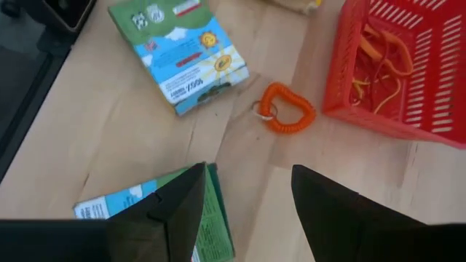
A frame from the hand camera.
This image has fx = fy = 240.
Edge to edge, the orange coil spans 2 inches.
